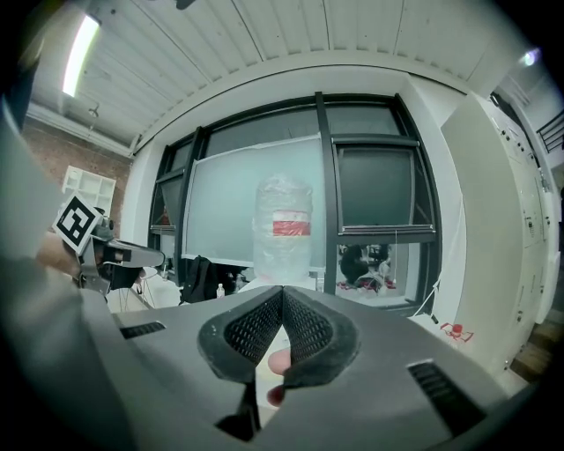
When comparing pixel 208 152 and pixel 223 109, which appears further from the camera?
pixel 208 152

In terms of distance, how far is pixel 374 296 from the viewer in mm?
958

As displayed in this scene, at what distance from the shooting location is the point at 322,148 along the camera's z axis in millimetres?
1052

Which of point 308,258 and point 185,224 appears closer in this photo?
point 308,258

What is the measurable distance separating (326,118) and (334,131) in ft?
0.512

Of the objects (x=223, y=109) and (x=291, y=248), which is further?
(x=223, y=109)

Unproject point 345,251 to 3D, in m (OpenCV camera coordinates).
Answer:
(0.522, 0.261, 1.047)

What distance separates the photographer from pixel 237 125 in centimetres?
153.8

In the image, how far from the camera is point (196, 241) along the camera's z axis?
1402 mm

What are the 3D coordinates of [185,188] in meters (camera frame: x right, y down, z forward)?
(-1.267, -0.422, 1.488)

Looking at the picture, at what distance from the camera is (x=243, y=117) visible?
147.4 cm

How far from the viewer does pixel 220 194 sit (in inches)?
54.00

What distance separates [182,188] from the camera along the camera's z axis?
57.82 inches

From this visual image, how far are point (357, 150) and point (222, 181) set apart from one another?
1.418 m

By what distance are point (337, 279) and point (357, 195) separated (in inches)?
28.71

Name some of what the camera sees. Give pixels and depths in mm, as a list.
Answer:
- bottle (282, 228): 501 mm

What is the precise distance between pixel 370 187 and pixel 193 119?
241.7cm

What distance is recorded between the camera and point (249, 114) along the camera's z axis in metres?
1.434
